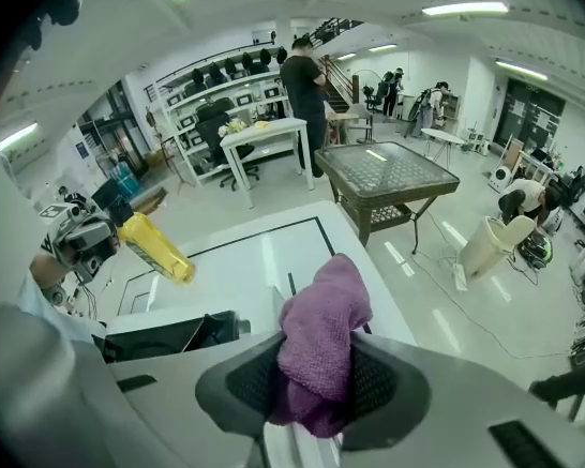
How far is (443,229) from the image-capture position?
3.684 feet

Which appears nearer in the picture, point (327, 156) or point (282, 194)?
point (327, 156)

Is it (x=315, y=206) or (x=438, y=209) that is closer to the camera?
(x=315, y=206)

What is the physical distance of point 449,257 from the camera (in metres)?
0.92

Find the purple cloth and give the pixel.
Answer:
(320, 338)

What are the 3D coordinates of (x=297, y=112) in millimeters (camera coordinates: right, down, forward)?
(19, -1298, 1552)

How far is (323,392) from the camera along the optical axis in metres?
0.06

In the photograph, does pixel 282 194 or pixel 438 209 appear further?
pixel 282 194

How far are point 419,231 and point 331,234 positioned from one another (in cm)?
136.6

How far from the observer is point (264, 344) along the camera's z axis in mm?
74

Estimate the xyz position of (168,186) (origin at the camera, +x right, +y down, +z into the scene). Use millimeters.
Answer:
(-3001, -1186, 3483)

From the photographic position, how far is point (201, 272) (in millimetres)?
282

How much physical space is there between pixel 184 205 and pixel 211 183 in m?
0.62

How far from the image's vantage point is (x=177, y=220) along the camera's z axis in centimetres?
221.0

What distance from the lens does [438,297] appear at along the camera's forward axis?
2.484ft

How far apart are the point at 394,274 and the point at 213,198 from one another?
2493 mm

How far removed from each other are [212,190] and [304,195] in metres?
1.66

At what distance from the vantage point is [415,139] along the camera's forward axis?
9.897 feet
